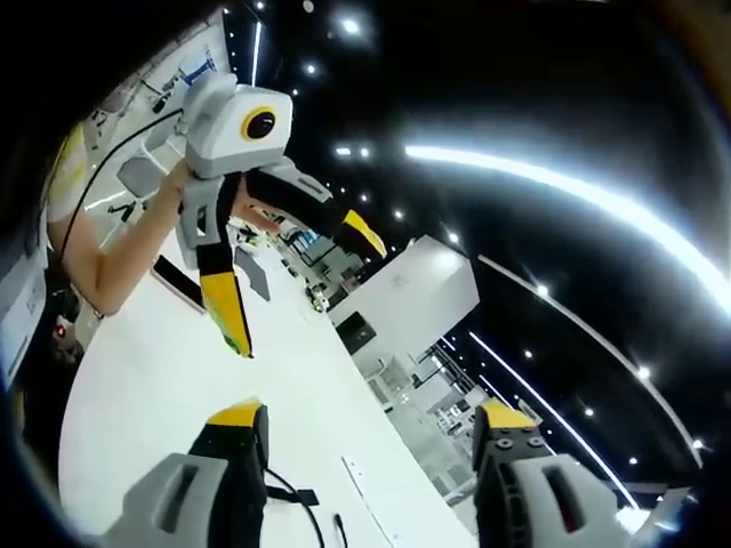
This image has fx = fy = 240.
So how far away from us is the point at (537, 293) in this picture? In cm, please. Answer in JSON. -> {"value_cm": 243}
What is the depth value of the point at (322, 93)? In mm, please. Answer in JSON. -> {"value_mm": 3520}
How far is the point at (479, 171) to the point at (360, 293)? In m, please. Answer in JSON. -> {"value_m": 2.42}
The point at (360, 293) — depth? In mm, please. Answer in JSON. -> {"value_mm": 3633}
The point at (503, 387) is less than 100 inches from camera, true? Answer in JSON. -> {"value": false}
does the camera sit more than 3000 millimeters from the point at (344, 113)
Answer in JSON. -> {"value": true}
